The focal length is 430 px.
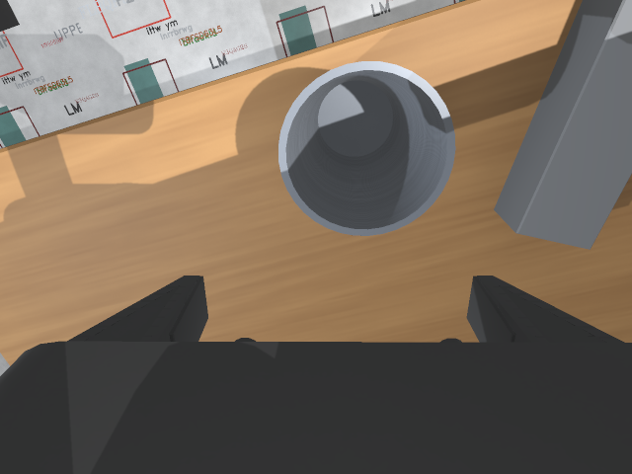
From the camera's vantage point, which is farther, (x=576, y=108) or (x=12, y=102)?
(x=12, y=102)

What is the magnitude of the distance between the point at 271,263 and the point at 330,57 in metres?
0.130

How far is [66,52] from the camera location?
807mm

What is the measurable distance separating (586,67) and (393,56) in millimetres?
90

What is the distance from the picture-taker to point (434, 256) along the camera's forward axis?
0.277 m

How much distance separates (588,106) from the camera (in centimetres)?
20.2

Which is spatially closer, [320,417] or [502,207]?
[320,417]

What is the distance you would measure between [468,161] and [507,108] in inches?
1.35

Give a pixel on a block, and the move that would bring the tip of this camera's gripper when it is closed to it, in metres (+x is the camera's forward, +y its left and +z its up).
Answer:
[577, 134], offset (0.085, -0.119, 0.066)

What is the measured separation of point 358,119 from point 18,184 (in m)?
0.211

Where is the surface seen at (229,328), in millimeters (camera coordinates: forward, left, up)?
(306, 61, -65)

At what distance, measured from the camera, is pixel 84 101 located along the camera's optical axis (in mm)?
843

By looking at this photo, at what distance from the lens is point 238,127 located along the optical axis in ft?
0.811

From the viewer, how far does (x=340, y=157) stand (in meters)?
0.243

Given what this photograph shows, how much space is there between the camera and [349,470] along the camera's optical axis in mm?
45

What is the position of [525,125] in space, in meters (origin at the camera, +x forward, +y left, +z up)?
(0.242, -0.117, 0.062)

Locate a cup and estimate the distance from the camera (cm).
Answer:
(366, 148), 24.6 cm

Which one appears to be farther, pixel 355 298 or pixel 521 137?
pixel 355 298

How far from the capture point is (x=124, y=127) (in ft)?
0.818
